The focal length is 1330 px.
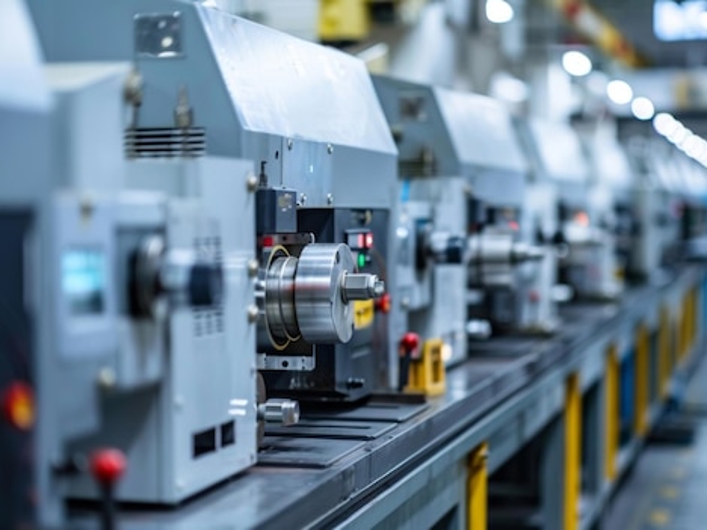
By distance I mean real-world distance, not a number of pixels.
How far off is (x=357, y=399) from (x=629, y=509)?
3566mm

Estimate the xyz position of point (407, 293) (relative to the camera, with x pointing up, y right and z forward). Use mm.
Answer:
(-77, 144, 3566)

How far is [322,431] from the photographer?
286cm

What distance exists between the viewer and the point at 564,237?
5738 millimetres

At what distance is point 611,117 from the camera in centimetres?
1430

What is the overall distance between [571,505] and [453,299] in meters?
1.20

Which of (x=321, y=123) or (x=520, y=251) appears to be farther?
(x=520, y=251)

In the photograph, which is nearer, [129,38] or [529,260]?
[129,38]

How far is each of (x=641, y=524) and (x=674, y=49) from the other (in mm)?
12988

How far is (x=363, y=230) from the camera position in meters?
3.10

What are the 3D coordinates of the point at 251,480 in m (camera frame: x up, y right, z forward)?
(-0.37, -0.18, 2.30)

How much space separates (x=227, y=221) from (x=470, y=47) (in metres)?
6.50

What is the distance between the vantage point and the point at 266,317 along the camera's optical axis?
2636mm

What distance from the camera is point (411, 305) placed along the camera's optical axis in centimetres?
361

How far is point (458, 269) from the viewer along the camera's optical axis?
164 inches

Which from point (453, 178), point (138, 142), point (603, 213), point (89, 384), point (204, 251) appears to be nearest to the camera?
point (89, 384)

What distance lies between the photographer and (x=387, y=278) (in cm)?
342

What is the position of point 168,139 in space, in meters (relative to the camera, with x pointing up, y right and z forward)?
(0.23, -0.34, 2.47)

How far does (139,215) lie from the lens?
1.86 meters

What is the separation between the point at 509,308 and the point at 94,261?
3.47m

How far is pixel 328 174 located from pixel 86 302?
4.47ft

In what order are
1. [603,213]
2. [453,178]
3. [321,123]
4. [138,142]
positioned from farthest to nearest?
[603,213] > [453,178] > [321,123] > [138,142]
